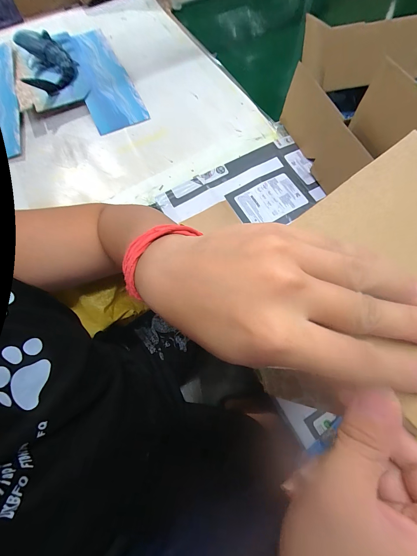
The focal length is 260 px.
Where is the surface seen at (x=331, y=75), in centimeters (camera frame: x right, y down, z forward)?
(26.1, -42.7, 55.5)

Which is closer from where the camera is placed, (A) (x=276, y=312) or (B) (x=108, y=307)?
(A) (x=276, y=312)

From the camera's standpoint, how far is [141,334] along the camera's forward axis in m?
0.620

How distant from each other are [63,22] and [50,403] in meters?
1.184

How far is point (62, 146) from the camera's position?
2.083ft

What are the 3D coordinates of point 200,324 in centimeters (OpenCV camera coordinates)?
(-0.4, 2.3, 13.3)

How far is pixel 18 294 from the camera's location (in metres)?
0.253

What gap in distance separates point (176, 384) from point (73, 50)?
0.975m

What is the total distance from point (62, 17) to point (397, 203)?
1.229 m

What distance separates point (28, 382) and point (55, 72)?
85.4cm

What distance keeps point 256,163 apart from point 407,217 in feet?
1.535

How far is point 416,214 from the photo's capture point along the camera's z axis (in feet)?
0.547

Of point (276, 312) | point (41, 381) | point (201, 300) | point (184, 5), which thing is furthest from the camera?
point (184, 5)

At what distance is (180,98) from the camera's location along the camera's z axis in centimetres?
71.7

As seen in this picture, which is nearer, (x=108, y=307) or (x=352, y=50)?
(x=352, y=50)

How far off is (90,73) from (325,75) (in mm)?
608

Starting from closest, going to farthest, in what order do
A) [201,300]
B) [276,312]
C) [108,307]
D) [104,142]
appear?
[276,312]
[201,300]
[104,142]
[108,307]

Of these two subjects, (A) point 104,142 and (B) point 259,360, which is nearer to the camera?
(B) point 259,360

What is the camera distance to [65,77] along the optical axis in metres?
0.710

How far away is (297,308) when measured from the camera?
0.373ft

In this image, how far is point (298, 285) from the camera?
0.113 metres

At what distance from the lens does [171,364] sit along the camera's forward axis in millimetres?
605

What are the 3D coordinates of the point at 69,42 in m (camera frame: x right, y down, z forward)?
(-0.416, -0.705, 0.786)
